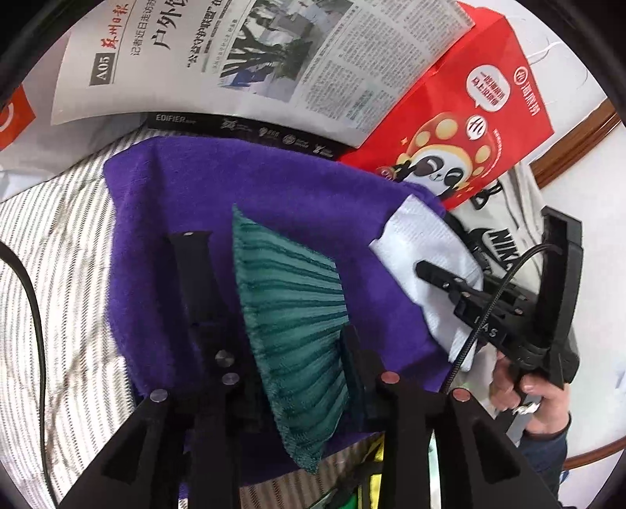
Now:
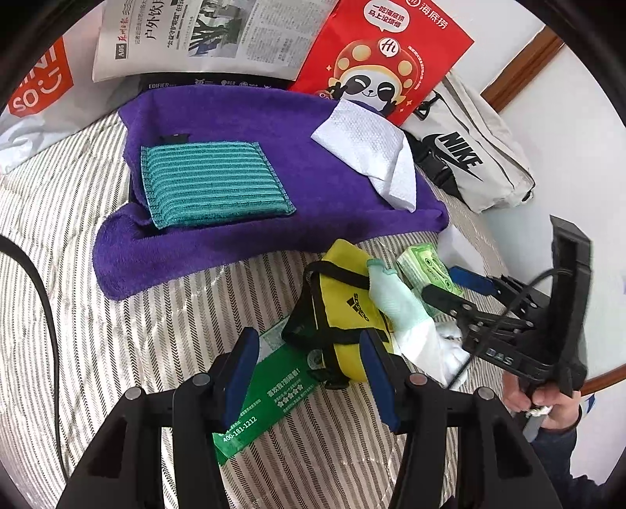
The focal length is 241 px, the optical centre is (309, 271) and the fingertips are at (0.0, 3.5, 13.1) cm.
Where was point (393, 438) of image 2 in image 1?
out of view
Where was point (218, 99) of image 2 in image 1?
[256, 169]
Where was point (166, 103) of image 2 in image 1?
[177, 168]
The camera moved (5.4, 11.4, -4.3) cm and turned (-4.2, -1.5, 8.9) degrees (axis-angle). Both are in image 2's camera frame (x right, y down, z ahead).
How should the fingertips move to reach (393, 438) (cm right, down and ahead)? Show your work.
Match in image 1: out of view, so can't triangulate
Depth ≈ 16.1 cm
Right of the camera ≈ 7.2 cm
Down from the camera ≈ 14.3 cm
Offset = (right, down, depth) − fingertips = (7.2, 14.3, 16.1) − (0.0, 3.5, 13.1) = (7.2, 10.8, 3.0) cm
If I closed now, would that point be between the fingertips? no
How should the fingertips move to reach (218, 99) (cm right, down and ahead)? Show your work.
Match in image 1: (256, 169)
Lens distortion: too large to triangulate
Depth ≈ 20.8 cm
Right of the camera ≈ -10.4 cm
Down from the camera ≈ -19.8 cm
Offset = (right, down, depth) − fingertips = (-10.4, -19.8, 20.8) − (0.0, 3.5, 13.1) = (-10.4, -23.3, 7.7) cm
If I closed now, would that point be between the fingertips? no
